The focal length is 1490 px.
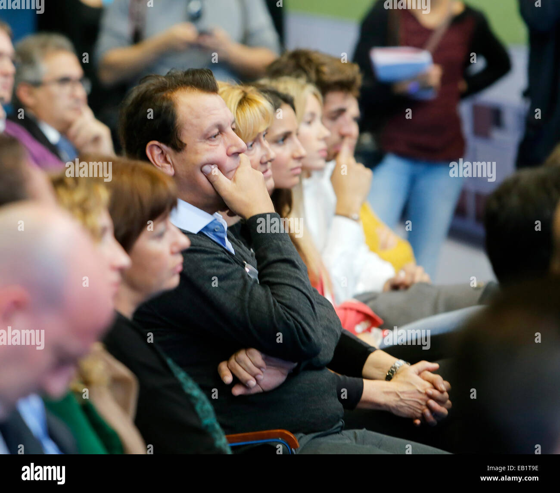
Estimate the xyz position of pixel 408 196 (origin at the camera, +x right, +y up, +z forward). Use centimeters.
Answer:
(65, 25, 749)

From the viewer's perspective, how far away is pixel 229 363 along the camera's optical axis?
3.23m

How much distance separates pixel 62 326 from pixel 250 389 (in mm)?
1527

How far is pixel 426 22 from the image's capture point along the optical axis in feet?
24.1

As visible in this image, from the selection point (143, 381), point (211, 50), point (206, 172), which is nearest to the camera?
point (143, 381)

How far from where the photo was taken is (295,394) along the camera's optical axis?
132 inches

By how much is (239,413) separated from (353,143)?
288cm

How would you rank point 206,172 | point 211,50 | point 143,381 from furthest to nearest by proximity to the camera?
point 211,50 → point 206,172 → point 143,381

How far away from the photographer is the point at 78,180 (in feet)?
8.59

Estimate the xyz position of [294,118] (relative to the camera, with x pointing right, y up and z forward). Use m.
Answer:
(0.05, 0.40, 4.67)

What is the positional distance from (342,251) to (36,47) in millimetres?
2060

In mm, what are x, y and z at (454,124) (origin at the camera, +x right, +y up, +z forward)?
(901, 631, 7664)

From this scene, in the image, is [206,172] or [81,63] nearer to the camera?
[206,172]

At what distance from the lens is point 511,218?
3863mm

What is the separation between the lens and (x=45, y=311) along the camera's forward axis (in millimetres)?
1696

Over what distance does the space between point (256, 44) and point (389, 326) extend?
8.20ft

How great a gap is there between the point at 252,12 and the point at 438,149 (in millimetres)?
1193

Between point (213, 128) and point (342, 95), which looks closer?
point (213, 128)

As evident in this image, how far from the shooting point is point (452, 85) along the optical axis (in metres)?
7.65

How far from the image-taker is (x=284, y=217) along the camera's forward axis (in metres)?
4.59

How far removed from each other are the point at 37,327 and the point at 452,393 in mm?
757

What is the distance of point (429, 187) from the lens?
7.37 metres

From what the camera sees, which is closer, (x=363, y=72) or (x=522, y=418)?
(x=522, y=418)
